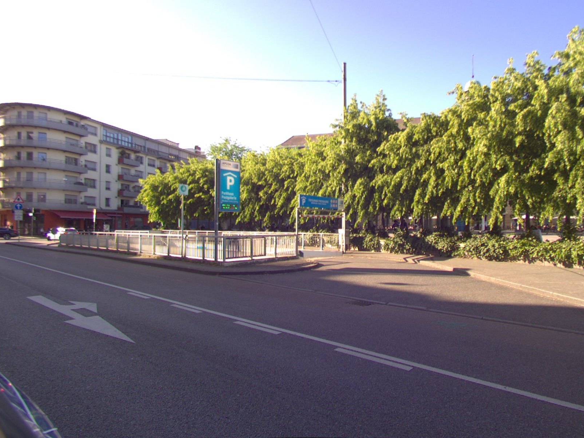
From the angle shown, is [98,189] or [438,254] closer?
[438,254]

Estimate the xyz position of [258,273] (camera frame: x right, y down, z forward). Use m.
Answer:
(-1.06, 1.73, 12.01)

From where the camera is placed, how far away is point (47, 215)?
54.4m

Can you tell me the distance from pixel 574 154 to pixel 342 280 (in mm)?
8030

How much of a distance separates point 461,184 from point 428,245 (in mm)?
3420

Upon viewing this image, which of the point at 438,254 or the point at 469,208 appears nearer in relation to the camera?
the point at 469,208

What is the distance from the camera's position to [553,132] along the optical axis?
11.0 m

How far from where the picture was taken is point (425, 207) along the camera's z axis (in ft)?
52.9

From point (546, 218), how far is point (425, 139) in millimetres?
6178

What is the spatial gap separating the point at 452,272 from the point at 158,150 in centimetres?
7344

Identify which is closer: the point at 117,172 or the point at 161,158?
the point at 117,172

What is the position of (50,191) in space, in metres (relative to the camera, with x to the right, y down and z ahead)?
(-34.90, -3.90, 54.51)

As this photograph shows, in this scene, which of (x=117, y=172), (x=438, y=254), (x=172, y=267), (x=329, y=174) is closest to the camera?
(x=172, y=267)

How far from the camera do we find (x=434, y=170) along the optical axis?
610 inches

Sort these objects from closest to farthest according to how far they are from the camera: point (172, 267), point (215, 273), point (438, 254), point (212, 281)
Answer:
point (212, 281) → point (215, 273) → point (172, 267) → point (438, 254)

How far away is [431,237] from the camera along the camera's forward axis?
17.2m

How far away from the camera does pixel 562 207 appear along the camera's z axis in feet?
37.1

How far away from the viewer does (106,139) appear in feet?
209

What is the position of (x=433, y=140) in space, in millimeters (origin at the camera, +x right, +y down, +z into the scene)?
(6107, -3268, 15361)

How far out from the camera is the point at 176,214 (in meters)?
35.2

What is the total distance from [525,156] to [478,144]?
5.14ft

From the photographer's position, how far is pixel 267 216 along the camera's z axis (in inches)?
1095

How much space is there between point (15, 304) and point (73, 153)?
5704 cm
